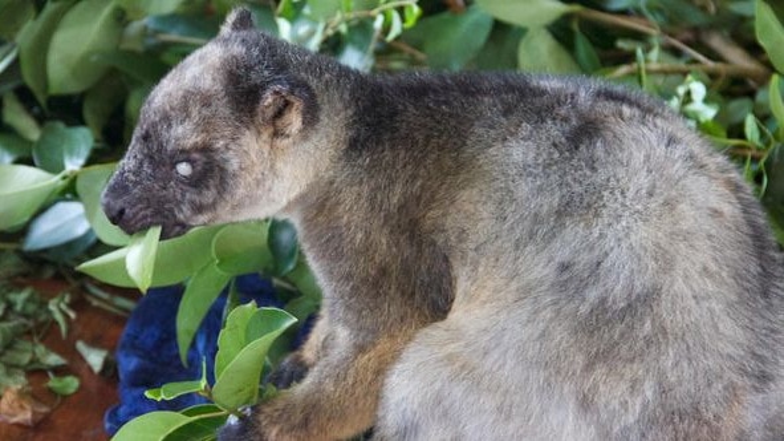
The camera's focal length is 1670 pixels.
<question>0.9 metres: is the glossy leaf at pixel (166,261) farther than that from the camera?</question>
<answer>yes</answer>
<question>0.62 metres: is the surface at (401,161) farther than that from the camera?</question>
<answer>yes</answer>
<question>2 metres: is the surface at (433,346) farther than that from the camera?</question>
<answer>no</answer>
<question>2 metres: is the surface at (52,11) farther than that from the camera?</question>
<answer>no</answer>
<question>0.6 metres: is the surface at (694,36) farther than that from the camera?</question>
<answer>yes</answer>
